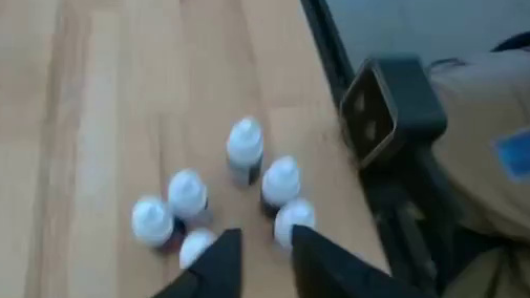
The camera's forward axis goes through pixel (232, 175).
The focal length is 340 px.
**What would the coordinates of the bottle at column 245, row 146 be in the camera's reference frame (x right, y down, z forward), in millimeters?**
[6, -14, 159]

